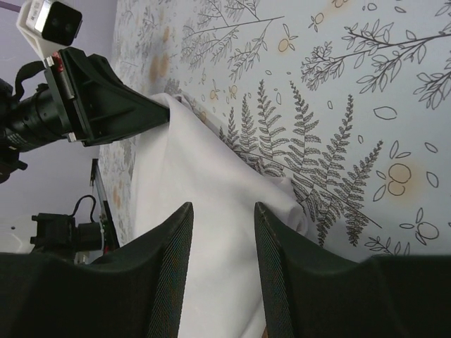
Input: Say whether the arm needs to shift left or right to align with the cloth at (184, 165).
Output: Left
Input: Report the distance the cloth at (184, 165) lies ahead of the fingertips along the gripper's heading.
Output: 0.069 m
